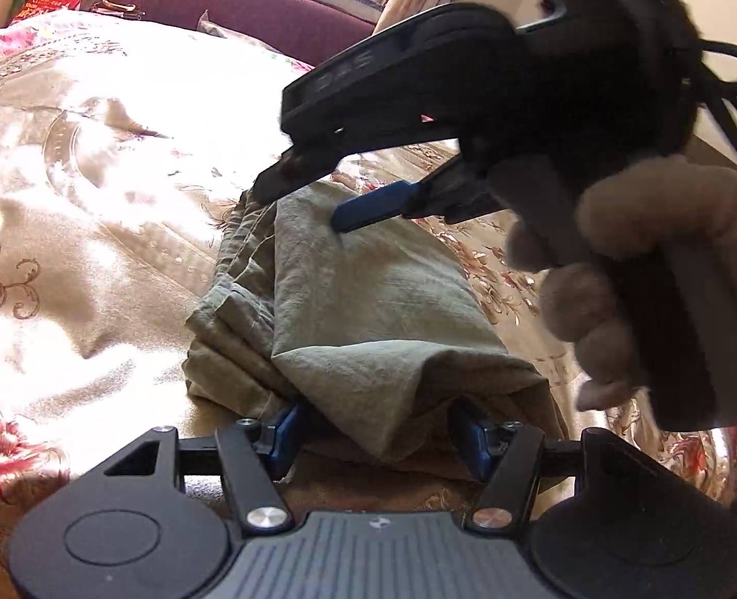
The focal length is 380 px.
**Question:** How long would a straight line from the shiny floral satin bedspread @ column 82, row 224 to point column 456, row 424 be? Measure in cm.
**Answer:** My estimate is 25.6 cm.

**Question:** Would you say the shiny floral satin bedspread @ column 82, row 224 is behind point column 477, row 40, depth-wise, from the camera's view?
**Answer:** Yes.

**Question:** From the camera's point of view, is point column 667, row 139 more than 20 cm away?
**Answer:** No.

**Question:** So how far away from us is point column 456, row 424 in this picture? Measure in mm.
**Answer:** 123 mm from the camera.

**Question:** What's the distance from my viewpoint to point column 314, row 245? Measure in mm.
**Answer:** Looks like 203 mm.

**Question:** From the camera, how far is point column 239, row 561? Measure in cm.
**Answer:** I'd say 4.7 cm.

